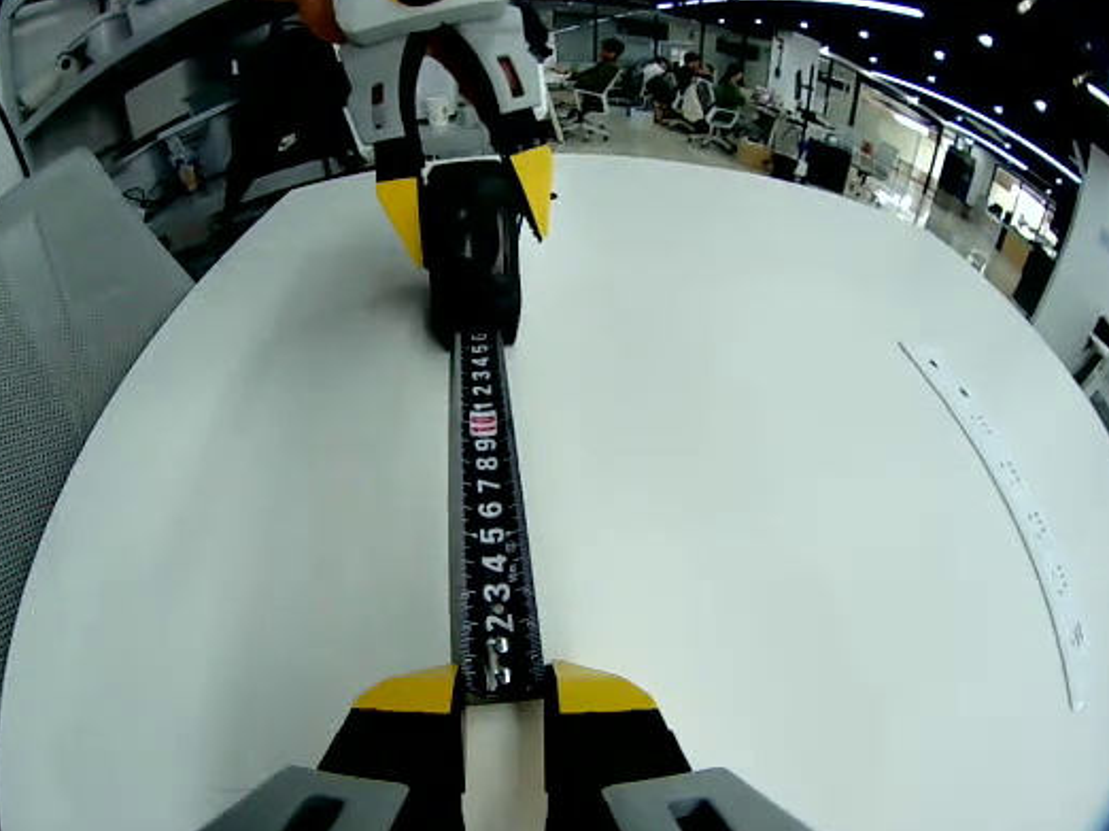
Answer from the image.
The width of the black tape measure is 2.4 cm.
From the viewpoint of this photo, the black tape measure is 11.4 cm away.
